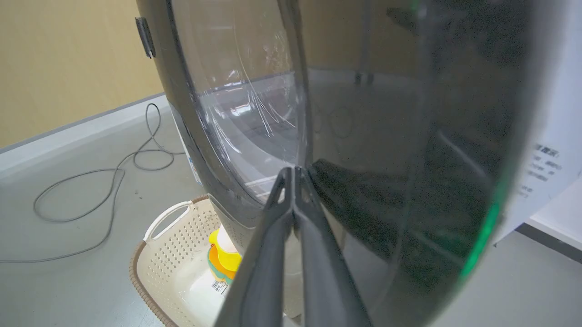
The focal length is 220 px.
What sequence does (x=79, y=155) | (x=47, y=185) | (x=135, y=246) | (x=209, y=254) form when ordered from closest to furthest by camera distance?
(x=209, y=254), (x=135, y=246), (x=47, y=185), (x=79, y=155)

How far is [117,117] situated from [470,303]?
4.574ft

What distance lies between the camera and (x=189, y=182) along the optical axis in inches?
30.00

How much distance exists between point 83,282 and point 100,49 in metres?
0.80

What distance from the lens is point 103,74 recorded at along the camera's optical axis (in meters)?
0.85

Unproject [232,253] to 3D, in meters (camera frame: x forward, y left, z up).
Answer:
(0.463, 0.120, -0.191)

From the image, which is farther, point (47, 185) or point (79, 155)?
point (79, 155)

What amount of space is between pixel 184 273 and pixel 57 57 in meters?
0.84

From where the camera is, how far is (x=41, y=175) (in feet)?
2.47

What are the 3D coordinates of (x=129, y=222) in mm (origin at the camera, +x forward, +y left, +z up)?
(645, 470, -178)

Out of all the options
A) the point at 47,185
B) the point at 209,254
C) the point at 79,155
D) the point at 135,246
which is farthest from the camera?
the point at 79,155

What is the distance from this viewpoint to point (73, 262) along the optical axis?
0.55 metres

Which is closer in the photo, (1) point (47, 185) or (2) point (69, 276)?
(2) point (69, 276)

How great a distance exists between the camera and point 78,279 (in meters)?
0.52

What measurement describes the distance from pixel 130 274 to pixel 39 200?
60.0 centimetres

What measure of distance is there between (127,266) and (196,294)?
209 mm

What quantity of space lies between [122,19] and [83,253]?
0.82 meters

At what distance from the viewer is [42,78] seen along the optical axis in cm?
70.7

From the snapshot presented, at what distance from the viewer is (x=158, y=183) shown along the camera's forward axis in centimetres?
75.5

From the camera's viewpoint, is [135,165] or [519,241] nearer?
[519,241]

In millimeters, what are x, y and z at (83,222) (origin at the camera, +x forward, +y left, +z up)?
(635, 608, -179)

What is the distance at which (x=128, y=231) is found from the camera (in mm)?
623

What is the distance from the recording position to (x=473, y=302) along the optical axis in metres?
0.52
